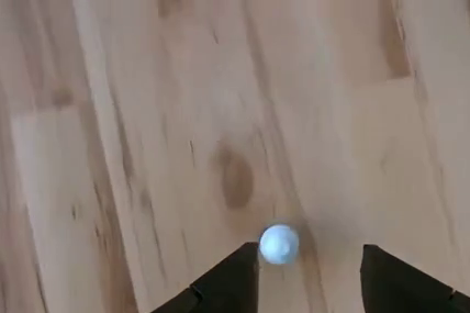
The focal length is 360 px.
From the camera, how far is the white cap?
~14.7 cm.

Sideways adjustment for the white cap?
Left by 1.2 cm.

